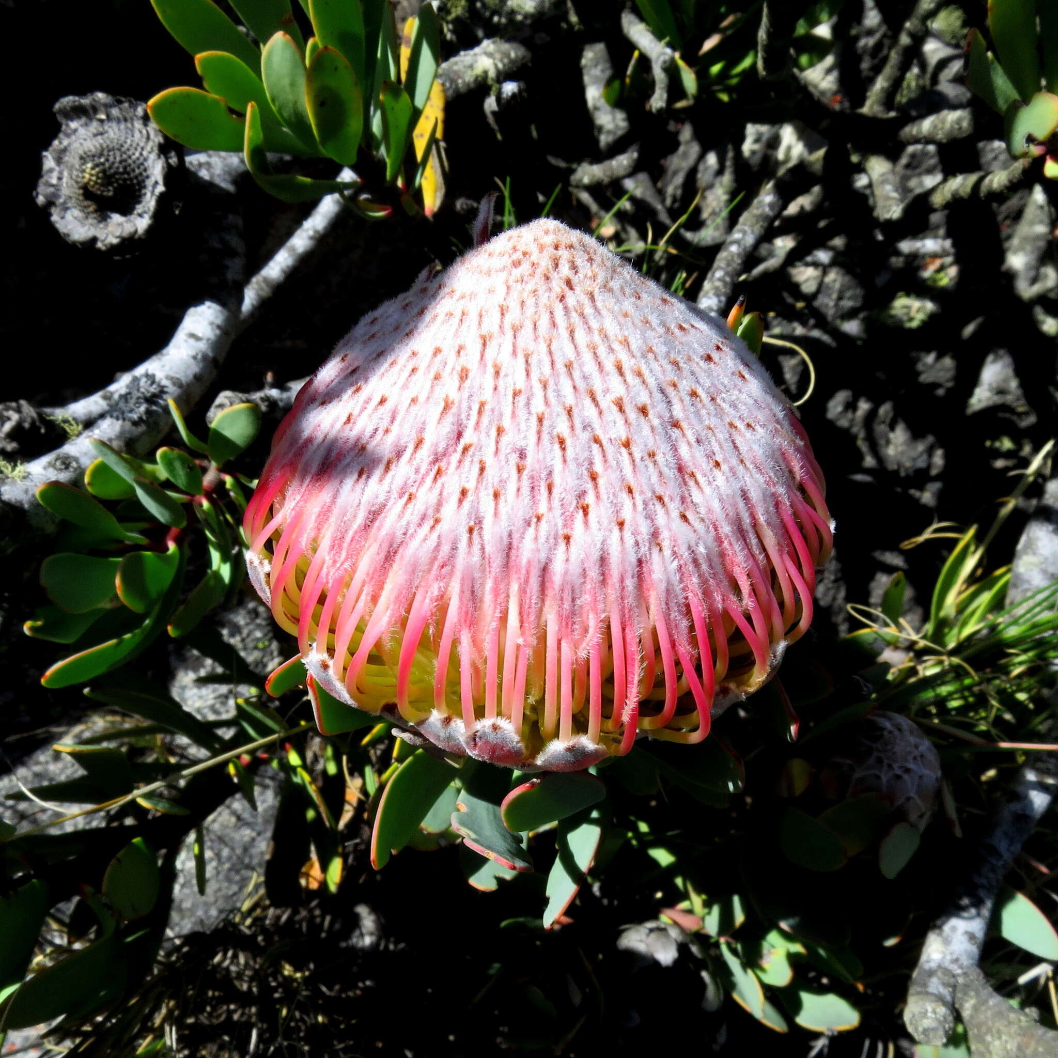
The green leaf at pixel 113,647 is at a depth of 7.3 inches.
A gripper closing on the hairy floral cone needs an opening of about 3.6 inches.
